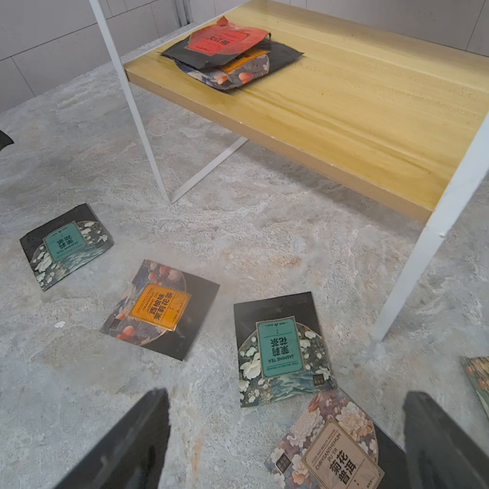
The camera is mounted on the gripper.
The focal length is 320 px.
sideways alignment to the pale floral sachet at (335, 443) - Right: 0.039 metres
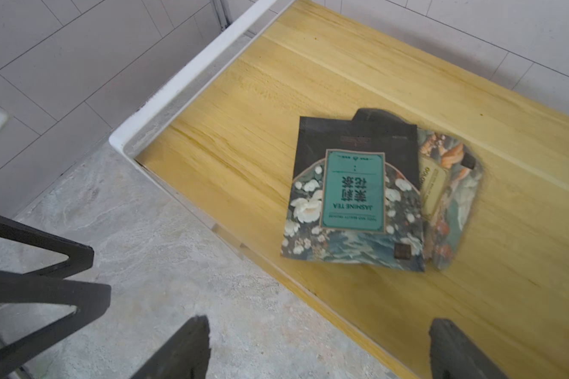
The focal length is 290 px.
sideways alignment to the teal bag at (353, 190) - Right: 0.020 metres
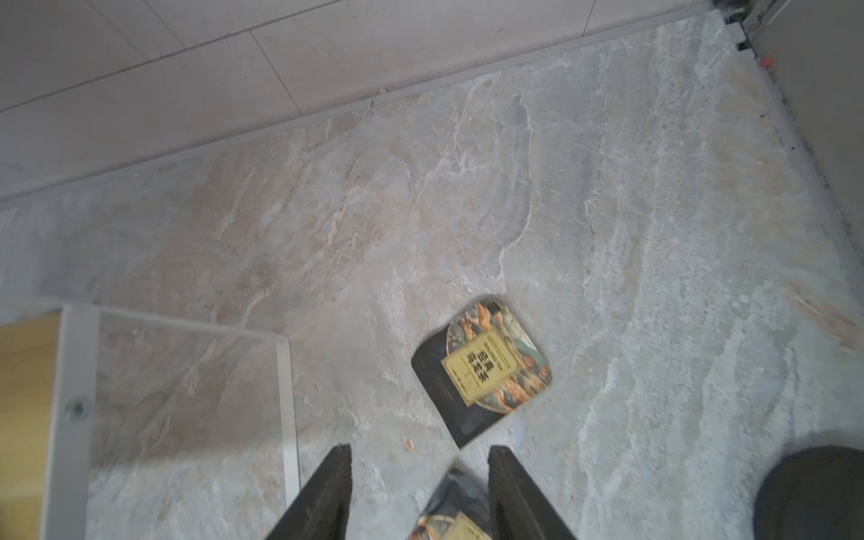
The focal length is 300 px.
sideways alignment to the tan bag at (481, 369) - Right: 0.049 metres
